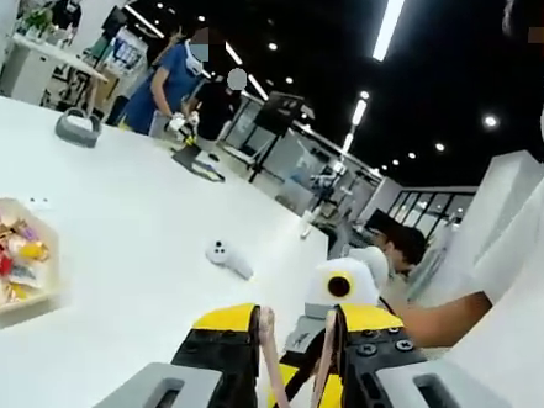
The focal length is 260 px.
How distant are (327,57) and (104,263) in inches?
164.42

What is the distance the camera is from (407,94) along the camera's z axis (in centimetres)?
314.6

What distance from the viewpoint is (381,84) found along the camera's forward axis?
3.359 m

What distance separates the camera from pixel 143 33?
438.4cm

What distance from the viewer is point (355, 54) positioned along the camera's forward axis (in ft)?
10.165

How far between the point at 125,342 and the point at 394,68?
365.3cm

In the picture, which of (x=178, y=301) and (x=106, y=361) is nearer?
(x=106, y=361)

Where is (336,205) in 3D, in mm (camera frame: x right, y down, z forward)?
(1419, 37, 5690)

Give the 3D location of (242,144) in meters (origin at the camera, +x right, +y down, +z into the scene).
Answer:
(-0.595, -1.163, 5.069)

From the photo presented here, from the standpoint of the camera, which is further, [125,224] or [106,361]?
[125,224]

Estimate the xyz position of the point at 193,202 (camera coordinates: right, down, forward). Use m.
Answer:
(-0.284, -0.001, 0.912)

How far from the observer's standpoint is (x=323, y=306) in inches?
9.89

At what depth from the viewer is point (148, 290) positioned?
39.8 cm

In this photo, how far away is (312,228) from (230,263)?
120.9 centimetres

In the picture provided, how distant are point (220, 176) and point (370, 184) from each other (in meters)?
4.819

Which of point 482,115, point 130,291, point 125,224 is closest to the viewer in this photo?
point 130,291

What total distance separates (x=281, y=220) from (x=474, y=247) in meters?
2.115

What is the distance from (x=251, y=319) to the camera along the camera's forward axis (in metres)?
0.092

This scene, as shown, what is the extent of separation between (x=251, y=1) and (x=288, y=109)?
2661 mm

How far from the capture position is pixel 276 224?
1.344m

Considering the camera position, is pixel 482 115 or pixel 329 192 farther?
pixel 329 192

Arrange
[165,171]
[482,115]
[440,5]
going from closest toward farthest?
1. [165,171]
2. [440,5]
3. [482,115]

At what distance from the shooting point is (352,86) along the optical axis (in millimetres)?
3989
